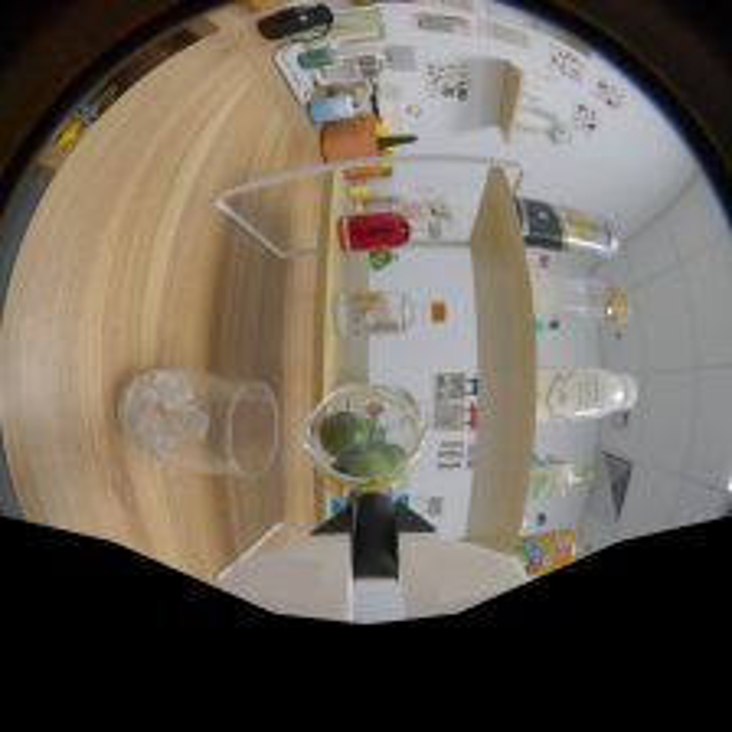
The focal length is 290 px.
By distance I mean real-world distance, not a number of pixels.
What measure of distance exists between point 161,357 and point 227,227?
191 millimetres

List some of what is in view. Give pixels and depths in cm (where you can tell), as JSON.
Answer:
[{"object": "orange cup", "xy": [348, 142], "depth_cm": 55.6}, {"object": "red-labelled bottle", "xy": [377, 230], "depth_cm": 24.8}, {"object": "white jug", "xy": [586, 397], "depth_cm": 19.8}, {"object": "clear bottle", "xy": [377, 312]}, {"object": "wooden table", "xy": [148, 246], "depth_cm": 18.6}, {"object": "two-level wooden shelf", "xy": [501, 328], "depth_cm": 26.4}]

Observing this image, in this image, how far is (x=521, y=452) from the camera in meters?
0.197

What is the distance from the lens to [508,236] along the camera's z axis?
0.215 metres

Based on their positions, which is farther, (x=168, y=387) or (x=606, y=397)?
(x=606, y=397)

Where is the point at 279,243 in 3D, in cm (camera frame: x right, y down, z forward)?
(-15.1, -21.7, 44.8)

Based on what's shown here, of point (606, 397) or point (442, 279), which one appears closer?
point (606, 397)

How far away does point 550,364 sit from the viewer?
185.1 centimetres

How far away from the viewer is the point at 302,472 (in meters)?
0.558

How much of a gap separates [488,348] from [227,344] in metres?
0.323

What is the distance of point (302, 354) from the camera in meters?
0.570

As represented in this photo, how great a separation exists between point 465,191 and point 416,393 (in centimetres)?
138.7

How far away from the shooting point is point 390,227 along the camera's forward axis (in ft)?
0.804

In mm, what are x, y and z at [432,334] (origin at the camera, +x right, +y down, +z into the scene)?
(484, -240, 2023)

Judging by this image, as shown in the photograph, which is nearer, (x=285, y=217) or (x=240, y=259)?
(x=240, y=259)

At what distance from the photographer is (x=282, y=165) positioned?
1.360ft

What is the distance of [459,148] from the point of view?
2.936 ft

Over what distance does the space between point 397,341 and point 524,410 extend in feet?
6.197
